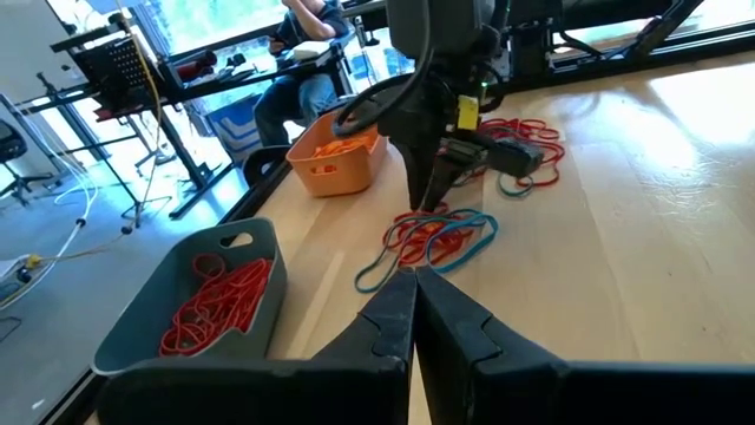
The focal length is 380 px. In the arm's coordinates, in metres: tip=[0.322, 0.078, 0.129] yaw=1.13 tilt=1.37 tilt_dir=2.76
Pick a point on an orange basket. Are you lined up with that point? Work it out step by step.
Orange basket: at (339, 172)
Where the gripper would land, going straight down: below the picture
Offset right in the picture ≈ -0.091 m
Offset up in the picture ≈ 0.325 m
Picture right, in the arm's axes = (cos(yaw), sin(yaw)) = (cos(1.13), sin(1.13)) = (0.427, 0.904)
Picture up, in the arm's axes = (-sin(yaw), cos(yaw)) = (-0.904, 0.427)
Move = offset right × picture right + offset up × picture up = -0.091 × (0.427, 0.904) + 0.325 × (-0.904, 0.427) = (-0.333, 0.057) m
New position = tip + move = (0.322, 0.078) + (-0.333, 0.057) = (-0.011, 0.135) m
Distance to move = √((-0.333)² + 0.057²) = 0.338 m
Lined up (within 0.02 m)? 0.338 ≥ 0.02, so no
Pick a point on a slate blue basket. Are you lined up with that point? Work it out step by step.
Slate blue basket: at (130, 346)
Where the gripper would land, going straight down: below the picture
Offset right in the picture ≈ -0.228 m
Offset up in the picture ≈ 0.100 m
Picture right, in the arm's axes = (cos(yaw), sin(yaw)) = (cos(1.13), sin(1.13)) = (0.427, 0.904)
Picture up, in the arm's axes = (-sin(yaw), cos(yaw)) = (-0.904, 0.427)
Move = offset right × picture right + offset up × picture up = -0.228 × (0.427, 0.904) + 0.100 × (-0.904, 0.427) = (-0.188, -0.163) m
New position = tip + move = (0.322, 0.078) + (-0.188, -0.163) = (0.134, -0.085) m
Distance to move = √((-0.188)² + (-0.163)²) = 0.249 m
Lined up (within 0.02 m)? 0.249 ≥ 0.02, so no
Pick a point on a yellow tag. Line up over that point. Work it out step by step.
Yellow tag: at (467, 102)
Where the gripper would land, going straight down: below the picture
Offset right in the picture ≈ 0.054 m
Offset up in the picture ≈ 0.227 m
Picture right, in the arm's axes = (cos(yaw), sin(yaw)) = (cos(1.13), sin(1.13)) = (0.427, 0.904)
Picture up, in the arm's axes = (-sin(yaw), cos(yaw)) = (-0.904, 0.427)
Move = offset right × picture right + offset up × picture up = 0.054 × (0.427, 0.904) + 0.227 × (-0.904, 0.427) = (-0.182, 0.146) m
New position = tip + move = (0.322, 0.078) + (-0.182, 0.146) = (0.140, 0.224) m
Distance to move = √((-0.182)² + 0.146²) = 0.233 m
Lined up before the move (within 0.02 m)? 0.233 ≥ 0.02, so no
